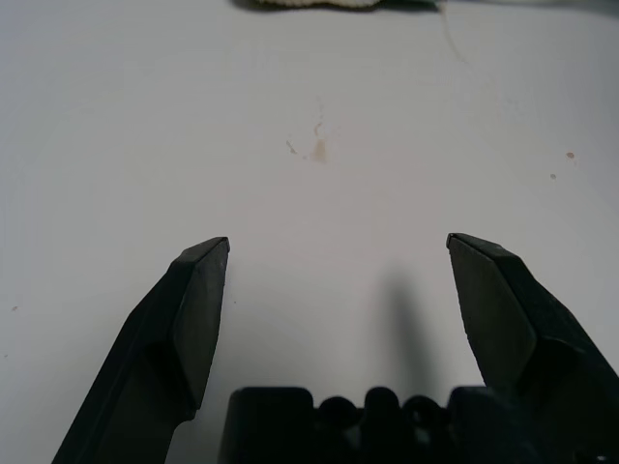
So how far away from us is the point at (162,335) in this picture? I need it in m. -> 0.076 metres.
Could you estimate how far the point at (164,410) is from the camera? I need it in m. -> 0.081 metres.
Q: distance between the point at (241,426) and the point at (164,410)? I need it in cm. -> 2.7 centimetres.
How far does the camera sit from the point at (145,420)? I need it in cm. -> 7.4 centimetres.
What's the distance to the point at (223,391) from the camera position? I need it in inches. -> 5.8 inches.
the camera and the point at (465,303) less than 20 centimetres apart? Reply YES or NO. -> YES.
